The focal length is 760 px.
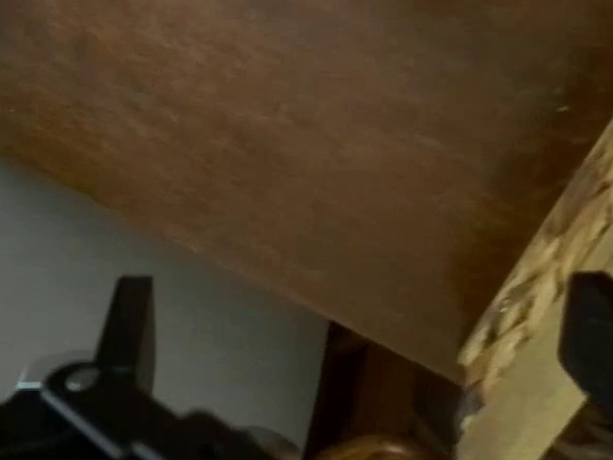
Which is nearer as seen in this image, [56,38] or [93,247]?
[56,38]

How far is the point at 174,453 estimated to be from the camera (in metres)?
0.09

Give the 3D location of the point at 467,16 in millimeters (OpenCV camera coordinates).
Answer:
(73, -98, 357)

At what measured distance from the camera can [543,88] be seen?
0.37m

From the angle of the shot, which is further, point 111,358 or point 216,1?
point 216,1

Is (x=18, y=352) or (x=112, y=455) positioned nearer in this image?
(x=112, y=455)

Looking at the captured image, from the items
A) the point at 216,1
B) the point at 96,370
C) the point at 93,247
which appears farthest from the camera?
the point at 93,247

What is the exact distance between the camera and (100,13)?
0.38m

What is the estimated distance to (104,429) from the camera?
0.10 metres

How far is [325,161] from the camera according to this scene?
399 mm

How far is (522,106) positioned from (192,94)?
16.2cm

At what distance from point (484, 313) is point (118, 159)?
0.706 ft

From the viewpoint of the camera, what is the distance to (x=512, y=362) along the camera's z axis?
353 millimetres

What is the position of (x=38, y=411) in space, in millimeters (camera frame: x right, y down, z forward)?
(-40, 27, 111)

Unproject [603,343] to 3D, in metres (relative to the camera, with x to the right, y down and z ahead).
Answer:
(0.055, 0.021, 0.152)

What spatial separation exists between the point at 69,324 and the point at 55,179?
4.00 inches

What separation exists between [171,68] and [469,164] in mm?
158

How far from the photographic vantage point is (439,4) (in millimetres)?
356

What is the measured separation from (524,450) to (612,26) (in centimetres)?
18.6

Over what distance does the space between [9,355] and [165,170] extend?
0.467 ft

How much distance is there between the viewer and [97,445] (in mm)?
102

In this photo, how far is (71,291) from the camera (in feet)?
1.59

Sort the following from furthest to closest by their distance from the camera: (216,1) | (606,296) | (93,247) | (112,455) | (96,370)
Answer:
(93,247)
(216,1)
(606,296)
(96,370)
(112,455)
